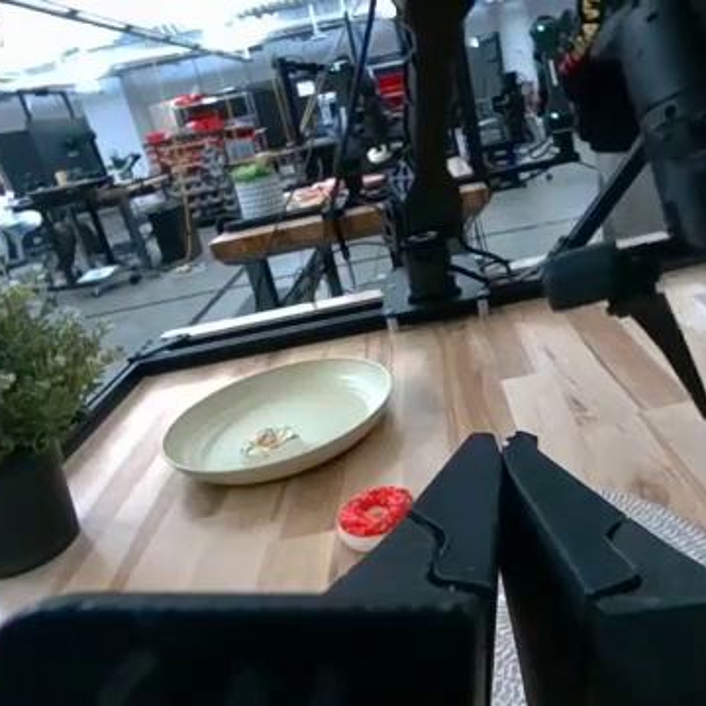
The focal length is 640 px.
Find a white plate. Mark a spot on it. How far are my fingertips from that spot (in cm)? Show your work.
Where the fingertips would meet: at (507, 470), depth ≈ 11.0 cm
White plate: at (322, 395), depth ≈ 62.6 cm
Ahead = object depth - fingertip depth = 62.6 - 11.0 = 51.6 cm
Right of the fingertips ≈ -13.4 cm
Down from the fingertips ≈ 1.6 cm
Straight-line distance = sqrt(ahead^2 + right^2 + down^2) = sqrt(51.6^2 + (-13.4)^2 + 1.6^2) = 53.3 cm
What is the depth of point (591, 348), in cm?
61.5
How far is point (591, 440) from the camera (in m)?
0.46
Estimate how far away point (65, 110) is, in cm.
398.8
